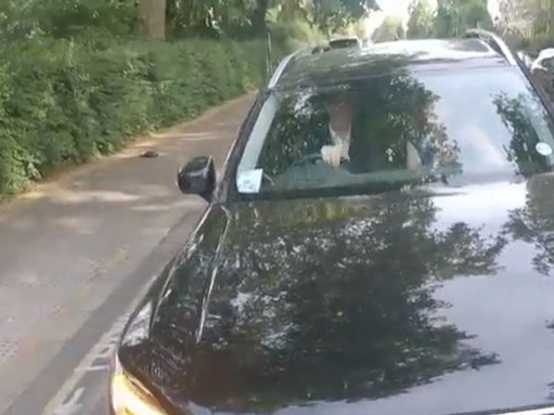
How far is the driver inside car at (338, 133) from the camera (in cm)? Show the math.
Endpoints: (341, 92), (334, 166)
Physical size ≈ 35.6 cm
Size in pixels = √((341 - 334)² + (166 - 92)²) = 74 px
Focal length ≈ 970 px
Depth = focal length · physical size / size in pixels = 970 · 35.6 / 74 = 466.6 cm
